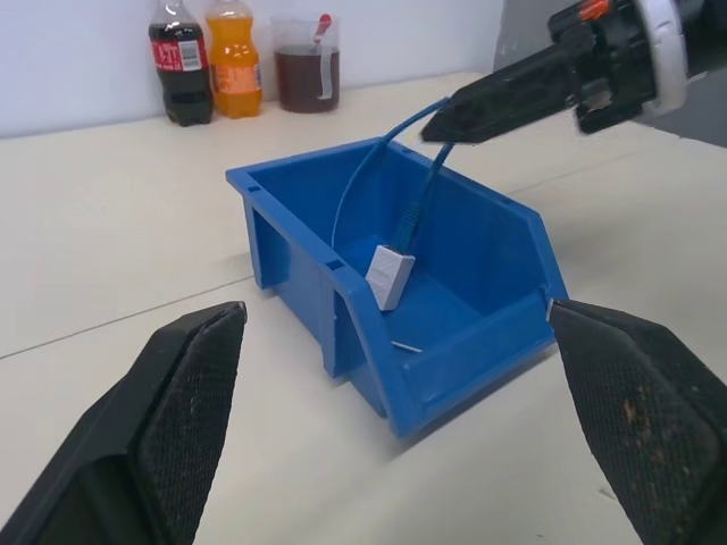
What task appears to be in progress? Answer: Handling a cable at a bin
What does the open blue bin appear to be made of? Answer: The open blue bin appears to be made of plastic.
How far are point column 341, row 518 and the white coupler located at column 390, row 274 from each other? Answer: 0.135 m
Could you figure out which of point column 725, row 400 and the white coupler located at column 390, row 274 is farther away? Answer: The white coupler located at column 390, row 274
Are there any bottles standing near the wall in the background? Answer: Yes, bottles are standing near the wall in the background.
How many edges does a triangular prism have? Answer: A triangular prism has nine edges.
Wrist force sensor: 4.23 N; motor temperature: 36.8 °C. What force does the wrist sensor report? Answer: The wrist sensor reports a force of 4.23 N.
